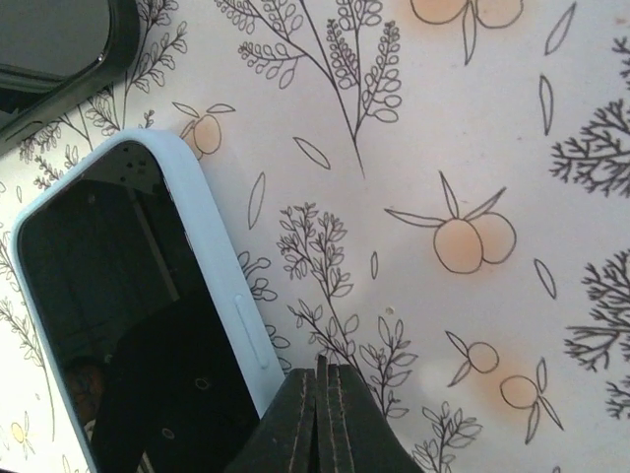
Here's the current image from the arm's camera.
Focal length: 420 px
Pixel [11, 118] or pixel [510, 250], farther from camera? Pixel [11, 118].
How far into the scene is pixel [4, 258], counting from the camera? About 15.6 cm.
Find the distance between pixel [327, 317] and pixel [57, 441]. About 12.9 cm.
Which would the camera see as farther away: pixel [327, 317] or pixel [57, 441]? Pixel [57, 441].
